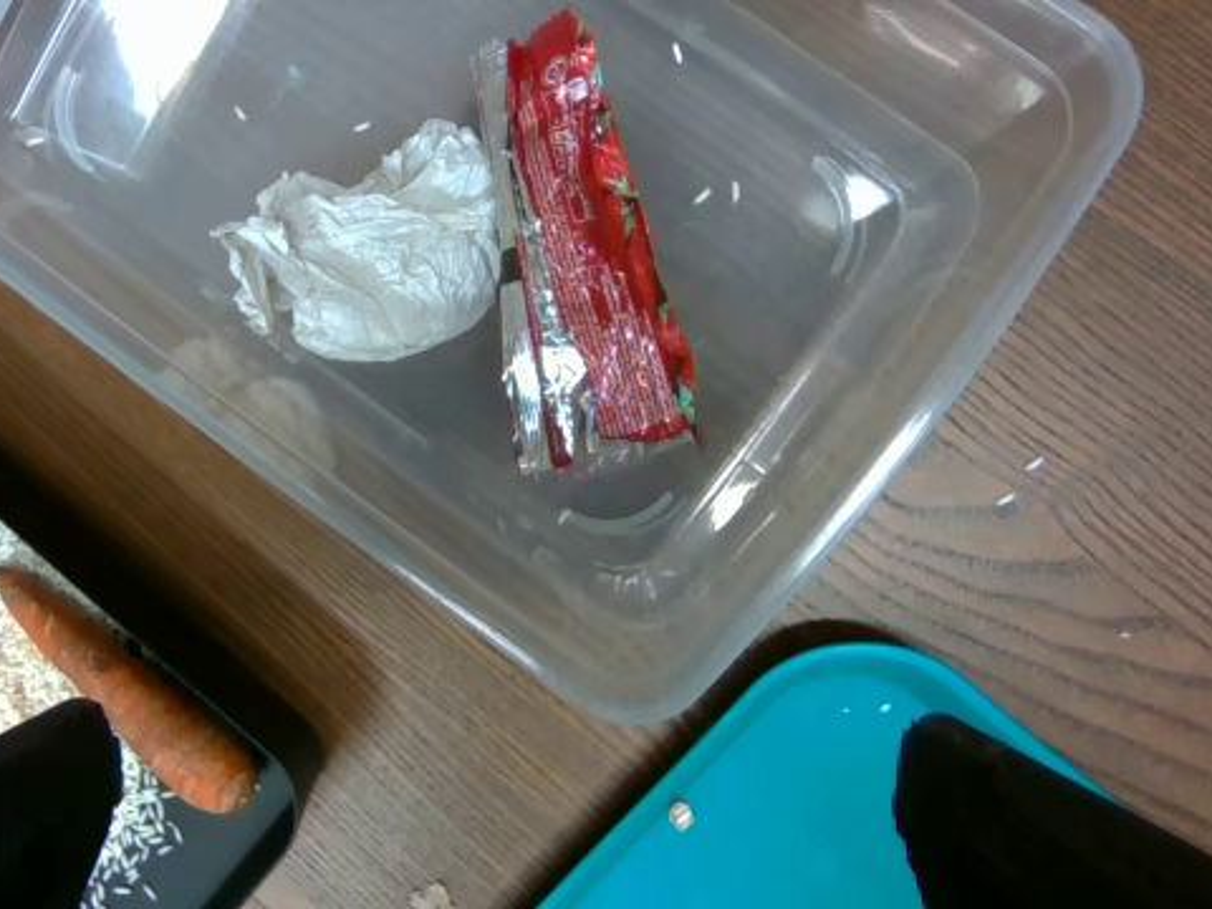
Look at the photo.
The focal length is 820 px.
Give the true size of the white tissue @ 369,256 along its longest axis. (in centimeters) Leave out the unit.
Answer:
8.6
Before I do anything, I need to know how wide the white tissue @ 369,256 is. (in centimeters) Leave out the unit.
Answer:
5.4
If I drew a straight line from the white tissue @ 369,256 to the carrot @ 185,746, how long would it be, in centimeters? Leave out the unit.
Answer:
18.4
Tell me the distance from the viewpoint to the white tissue @ 369,256. (in centimeters) Leave out the unit.
Answer:
24.9
